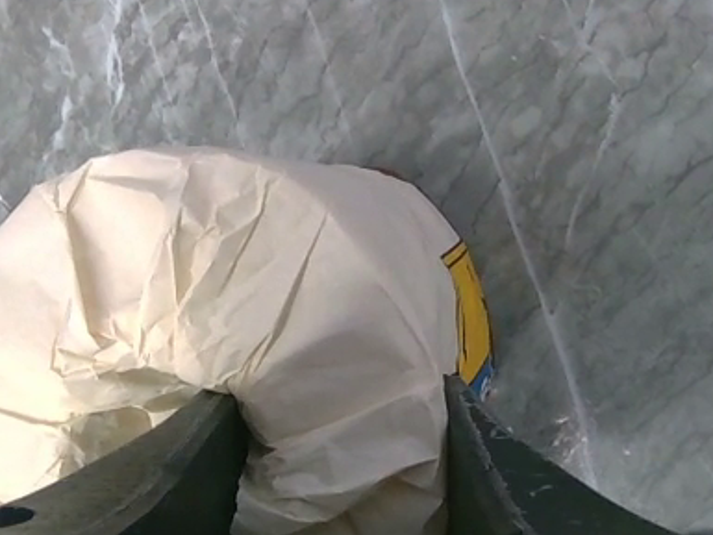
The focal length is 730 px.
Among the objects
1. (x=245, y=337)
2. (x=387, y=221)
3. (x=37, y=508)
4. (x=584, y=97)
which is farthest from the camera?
(x=584, y=97)

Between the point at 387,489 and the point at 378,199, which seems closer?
the point at 387,489

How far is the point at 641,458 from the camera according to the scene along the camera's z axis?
0.719ft

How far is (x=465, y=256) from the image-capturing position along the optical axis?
0.622 feet

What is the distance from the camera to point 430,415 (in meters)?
0.119

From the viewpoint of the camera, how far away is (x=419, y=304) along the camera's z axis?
0.127m

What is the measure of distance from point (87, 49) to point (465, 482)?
21.6 centimetres

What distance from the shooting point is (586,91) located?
0.702ft

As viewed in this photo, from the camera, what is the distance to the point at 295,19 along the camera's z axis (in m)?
0.232

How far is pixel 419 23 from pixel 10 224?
0.452 ft

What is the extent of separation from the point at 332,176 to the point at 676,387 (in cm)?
13.9

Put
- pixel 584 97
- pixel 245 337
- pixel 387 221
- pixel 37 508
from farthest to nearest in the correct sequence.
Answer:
pixel 584 97, pixel 387 221, pixel 245 337, pixel 37 508

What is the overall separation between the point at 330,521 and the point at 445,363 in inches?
1.38

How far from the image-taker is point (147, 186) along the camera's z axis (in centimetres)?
12.3

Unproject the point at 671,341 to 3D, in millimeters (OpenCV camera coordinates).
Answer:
(95, 22, 214)

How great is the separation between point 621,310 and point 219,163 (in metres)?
0.143

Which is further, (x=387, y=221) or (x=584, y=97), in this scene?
(x=584, y=97)

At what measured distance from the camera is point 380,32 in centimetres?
22.6

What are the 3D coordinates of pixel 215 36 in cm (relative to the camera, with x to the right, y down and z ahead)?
(-4.5, -7.4, 23.8)

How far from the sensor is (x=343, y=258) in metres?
0.119

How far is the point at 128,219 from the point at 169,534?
6.4cm

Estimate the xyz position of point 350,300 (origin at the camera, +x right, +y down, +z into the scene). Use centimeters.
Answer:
(-0.1, 0.6, 11.8)

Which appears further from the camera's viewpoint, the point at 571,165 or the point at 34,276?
the point at 571,165
